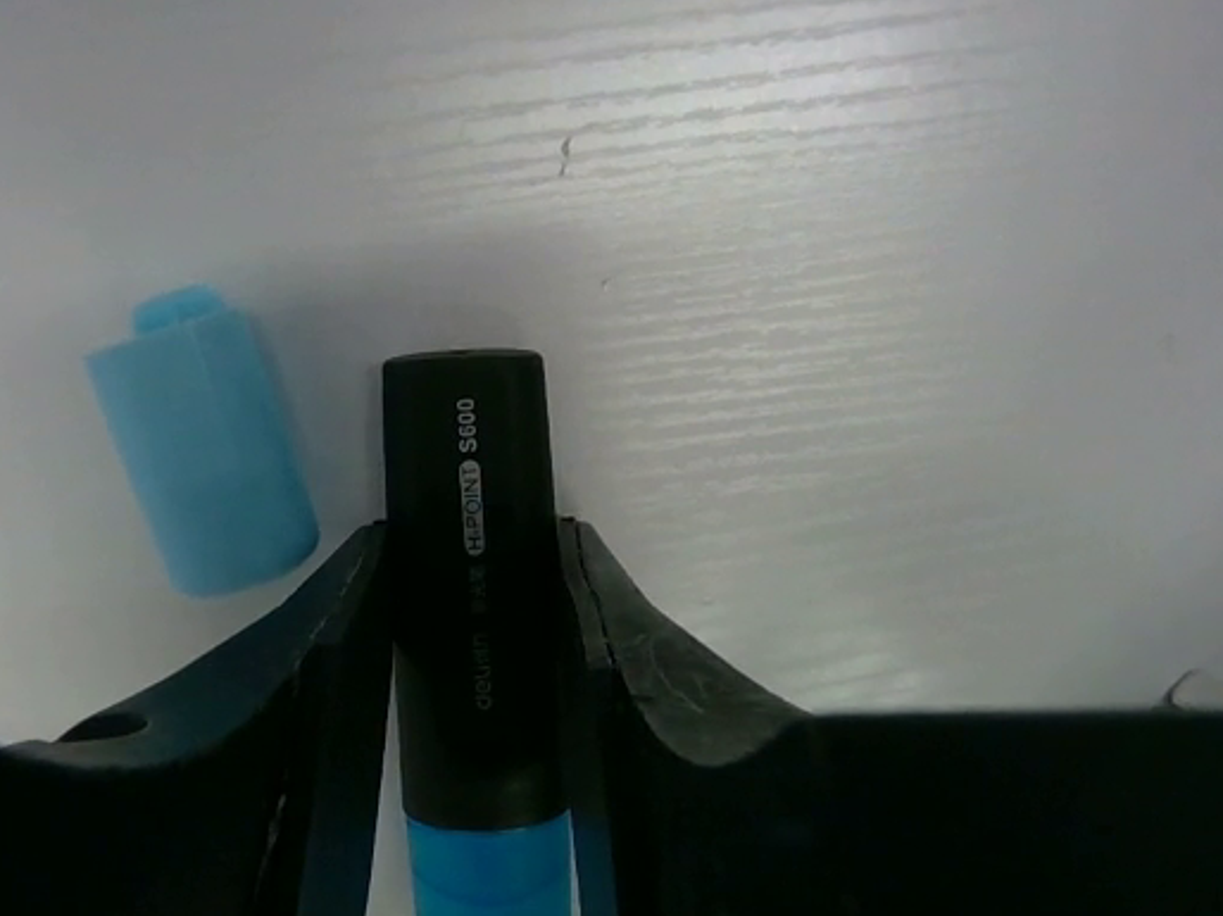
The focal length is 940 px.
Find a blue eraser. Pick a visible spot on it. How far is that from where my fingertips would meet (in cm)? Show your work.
Where the fingertips would meet: pixel (478, 545), depth ≈ 14.9 cm
Blue eraser: pixel (186, 391), depth ≈ 12.9 cm
Ahead = object depth − fingertip depth = 12.9 − 14.9 = -2.0 cm
Right of the fingertips ≈ -4.0 cm
Down from the fingertips ≈ -2.4 cm
Total distance = √(ahead² + right² + down²) = √((-2.0)² + (-4.0)² + (-2.4)²) = 5.1 cm
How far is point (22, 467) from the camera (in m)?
0.15
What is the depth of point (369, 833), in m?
0.11
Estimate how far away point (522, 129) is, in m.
0.14
